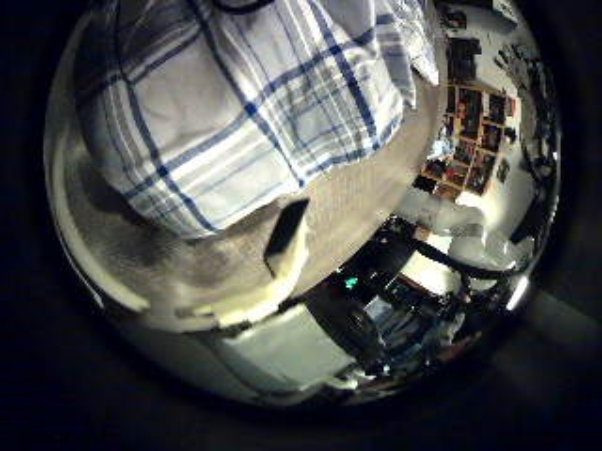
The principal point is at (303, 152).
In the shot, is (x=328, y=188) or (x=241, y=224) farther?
(x=328, y=188)

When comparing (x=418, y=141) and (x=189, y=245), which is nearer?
(x=189, y=245)

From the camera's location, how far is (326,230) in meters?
0.112

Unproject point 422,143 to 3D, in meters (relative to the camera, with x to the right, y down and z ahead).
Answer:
(0.231, -0.016, 0.224)

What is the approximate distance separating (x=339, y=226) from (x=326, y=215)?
0.031m

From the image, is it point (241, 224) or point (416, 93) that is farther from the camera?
point (416, 93)

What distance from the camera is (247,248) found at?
74 millimetres

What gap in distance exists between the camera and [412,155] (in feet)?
0.647

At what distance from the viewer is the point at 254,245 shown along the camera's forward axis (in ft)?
0.250

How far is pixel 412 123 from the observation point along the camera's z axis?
0.166 meters

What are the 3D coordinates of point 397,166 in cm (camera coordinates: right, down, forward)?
(12.4, 1.9, 16.5)

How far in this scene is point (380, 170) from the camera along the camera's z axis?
138 millimetres

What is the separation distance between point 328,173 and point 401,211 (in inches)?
13.91

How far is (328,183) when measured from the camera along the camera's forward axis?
0.316 ft

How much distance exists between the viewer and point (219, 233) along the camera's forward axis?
6.2cm

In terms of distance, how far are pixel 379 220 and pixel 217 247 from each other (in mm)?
209

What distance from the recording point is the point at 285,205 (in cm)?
8.1

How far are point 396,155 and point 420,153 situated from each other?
14.4cm

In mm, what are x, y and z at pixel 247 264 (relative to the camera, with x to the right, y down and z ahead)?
(-38, 77, 77)

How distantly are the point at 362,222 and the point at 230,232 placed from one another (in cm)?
14.2

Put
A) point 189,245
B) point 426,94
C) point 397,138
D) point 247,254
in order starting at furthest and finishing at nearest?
point 426,94
point 397,138
point 247,254
point 189,245

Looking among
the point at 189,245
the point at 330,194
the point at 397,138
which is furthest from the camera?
the point at 397,138
